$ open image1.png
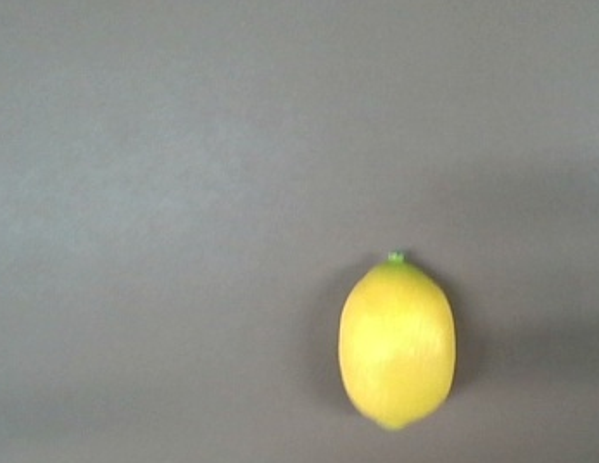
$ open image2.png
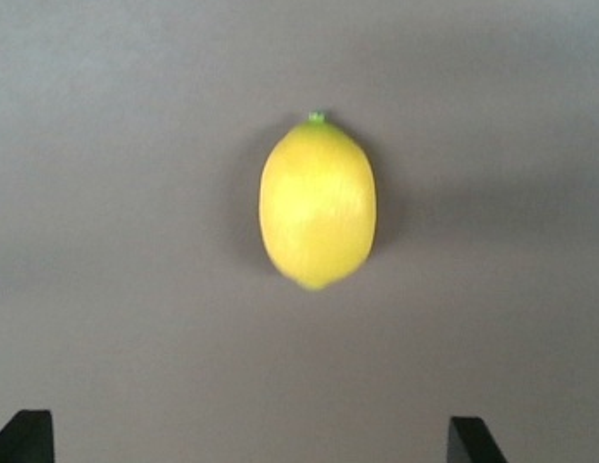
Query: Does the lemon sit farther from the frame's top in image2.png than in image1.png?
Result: no
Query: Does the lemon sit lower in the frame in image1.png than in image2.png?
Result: yes
